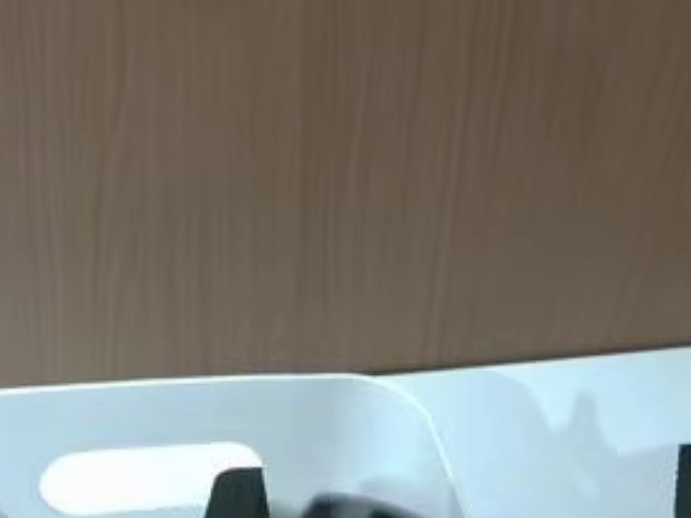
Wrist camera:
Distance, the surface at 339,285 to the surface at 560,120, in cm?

14

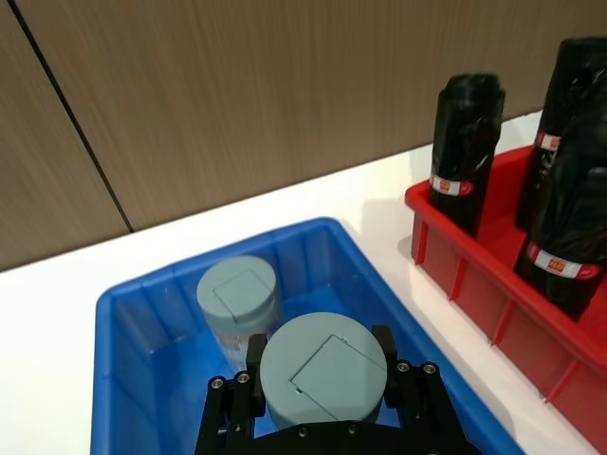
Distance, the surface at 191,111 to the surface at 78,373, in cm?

25

